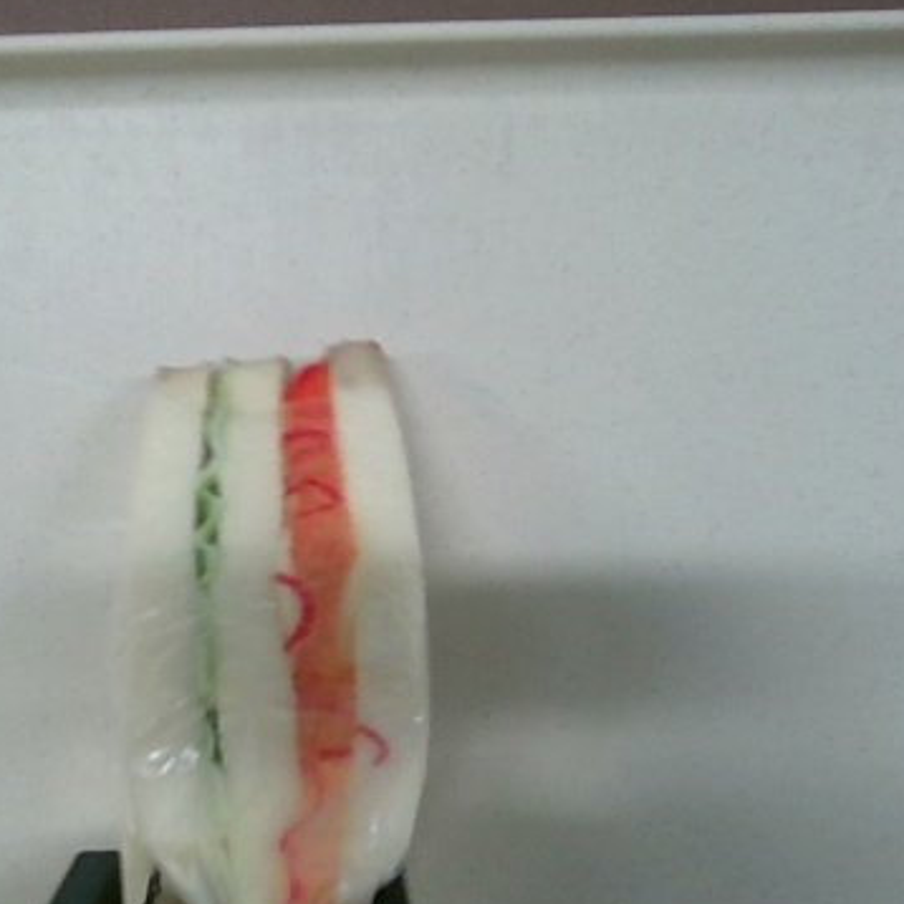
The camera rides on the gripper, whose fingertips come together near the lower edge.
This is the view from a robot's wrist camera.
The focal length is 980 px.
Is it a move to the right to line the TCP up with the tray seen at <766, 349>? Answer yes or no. Yes
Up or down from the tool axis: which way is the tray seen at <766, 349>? Up
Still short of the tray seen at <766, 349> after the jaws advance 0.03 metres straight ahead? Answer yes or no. Yes
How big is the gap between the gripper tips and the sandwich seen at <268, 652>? 4.5 centimetres
